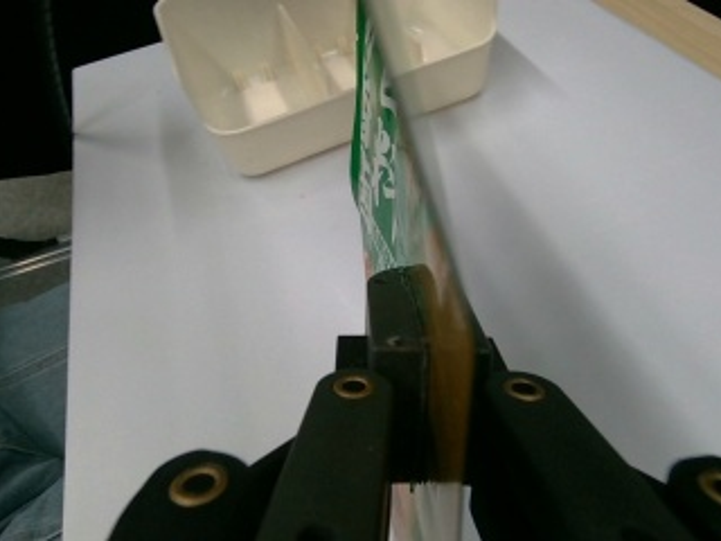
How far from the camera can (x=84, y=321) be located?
1.060 ft

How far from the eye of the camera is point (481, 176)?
1.140ft

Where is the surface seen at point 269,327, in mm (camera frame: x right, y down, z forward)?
(-55, 35, 297)

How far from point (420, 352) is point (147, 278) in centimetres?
30.1

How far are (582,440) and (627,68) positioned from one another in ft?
1.411

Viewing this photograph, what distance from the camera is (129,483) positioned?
0.254m

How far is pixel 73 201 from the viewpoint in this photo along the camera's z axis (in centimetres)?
39.8

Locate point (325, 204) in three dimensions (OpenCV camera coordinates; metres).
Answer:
(-0.025, -0.048, 0.352)

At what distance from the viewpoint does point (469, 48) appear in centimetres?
35.1

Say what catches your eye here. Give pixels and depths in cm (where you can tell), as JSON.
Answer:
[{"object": "packet", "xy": [393, 192]}, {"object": "box", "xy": [296, 68], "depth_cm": 43.3}]

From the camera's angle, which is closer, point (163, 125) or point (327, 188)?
point (327, 188)

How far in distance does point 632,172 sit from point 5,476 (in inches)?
20.78

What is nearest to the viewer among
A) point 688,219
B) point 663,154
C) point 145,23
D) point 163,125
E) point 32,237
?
point 688,219

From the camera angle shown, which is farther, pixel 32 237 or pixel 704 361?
pixel 32 237

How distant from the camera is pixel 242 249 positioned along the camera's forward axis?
1.112 ft

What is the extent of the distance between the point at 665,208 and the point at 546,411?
0.979 feet

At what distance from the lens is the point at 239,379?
0.279 m

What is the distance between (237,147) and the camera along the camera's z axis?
0.338 metres
